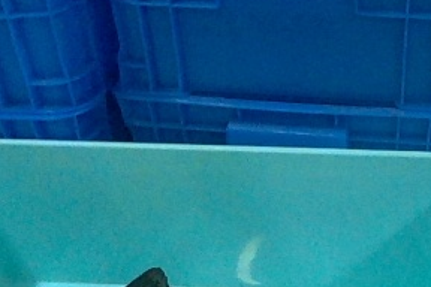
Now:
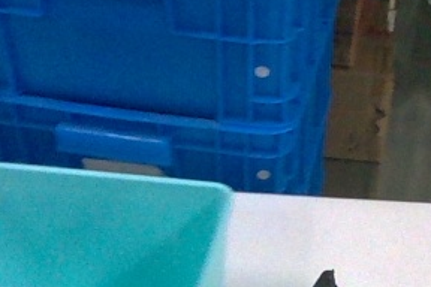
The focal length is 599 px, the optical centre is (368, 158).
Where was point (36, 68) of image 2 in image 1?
[206, 64]
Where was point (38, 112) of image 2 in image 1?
[205, 113]
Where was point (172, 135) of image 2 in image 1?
[347, 126]
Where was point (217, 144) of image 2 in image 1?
[395, 133]
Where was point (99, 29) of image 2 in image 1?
[277, 16]
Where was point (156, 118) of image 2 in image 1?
[332, 110]
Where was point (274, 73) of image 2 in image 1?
out of view
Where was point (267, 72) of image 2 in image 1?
out of view
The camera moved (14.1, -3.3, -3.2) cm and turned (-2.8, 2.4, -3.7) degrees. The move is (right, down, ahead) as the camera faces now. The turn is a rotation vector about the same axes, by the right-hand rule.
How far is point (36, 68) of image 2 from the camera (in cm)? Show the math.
Match in image 1: (206, 64)
Lens distortion: small
Corrected for the turn = (206, 64) rotated by (2.8, -2.4, 3.7) degrees = (185, 21)
Shift in x = 185 - 36 = 149 px
Pixels from centre = 185 - 368 = -183 px
Depth = (focal length × move right - pixels from centre × move ahead) / shift = (599 × 14.1 - (-183) × (-3.2)) / 149 = (8445.9 - 585.6) / 149 = 7860.3 / 149 = 52.8 cm
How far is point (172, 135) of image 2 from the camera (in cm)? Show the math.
Match in image 1: (347, 126)
Lens distortion: small
Corrected for the turn = (347, 126) rotated by (2.8, -2.4, 3.7) degrees = (325, 94)
Shift in x = 325 - 172 = 153 px
Pixels from centre = 325 - 368 = -43 px
Depth = (focal length × move right - pixels from centre × move ahead) / shift = (599 × 14.1 - (-43) × (-3.2)) / 153 = (8445.9 - 137.6) / 153 = 8308.3 / 153 = 54.3 cm
